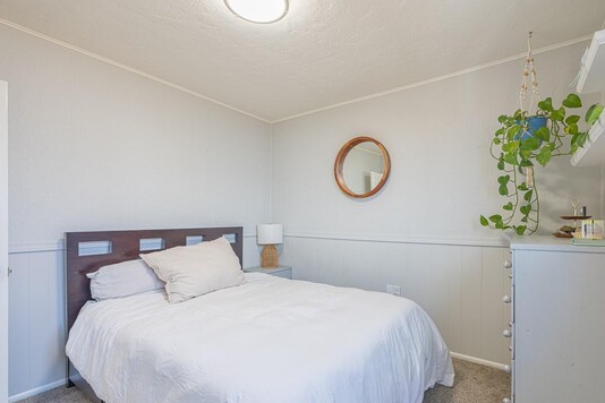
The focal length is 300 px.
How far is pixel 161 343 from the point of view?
1.37 meters

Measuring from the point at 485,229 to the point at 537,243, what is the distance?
1.11 meters

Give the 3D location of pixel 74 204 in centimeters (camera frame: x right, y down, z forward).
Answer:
(-168, 3, 227)

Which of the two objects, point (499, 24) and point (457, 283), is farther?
point (457, 283)

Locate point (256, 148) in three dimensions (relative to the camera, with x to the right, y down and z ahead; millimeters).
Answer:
(-554, -638, 3719)

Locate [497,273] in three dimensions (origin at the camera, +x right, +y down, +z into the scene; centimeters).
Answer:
(155, 57, 225)

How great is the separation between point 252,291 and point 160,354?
98 centimetres

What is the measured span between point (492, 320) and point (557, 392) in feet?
3.78

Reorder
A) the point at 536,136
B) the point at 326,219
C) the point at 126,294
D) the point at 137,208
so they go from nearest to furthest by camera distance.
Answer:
the point at 536,136
the point at 126,294
the point at 137,208
the point at 326,219

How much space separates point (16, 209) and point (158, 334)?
144 centimetres

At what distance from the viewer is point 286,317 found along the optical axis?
1.65 meters

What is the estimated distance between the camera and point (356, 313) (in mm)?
1686

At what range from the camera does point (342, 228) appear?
3.20 m

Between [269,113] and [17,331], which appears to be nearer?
[17,331]

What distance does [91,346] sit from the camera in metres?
1.75

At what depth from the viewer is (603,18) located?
1802mm

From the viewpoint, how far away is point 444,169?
101 inches

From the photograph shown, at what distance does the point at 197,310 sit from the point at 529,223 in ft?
7.88

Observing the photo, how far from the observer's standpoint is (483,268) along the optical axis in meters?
2.32

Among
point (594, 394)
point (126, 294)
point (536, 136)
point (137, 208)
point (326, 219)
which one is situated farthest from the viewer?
point (326, 219)

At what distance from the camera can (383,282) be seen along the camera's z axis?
2.86 metres

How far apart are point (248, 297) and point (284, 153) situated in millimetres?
2096

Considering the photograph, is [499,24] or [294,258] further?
[294,258]
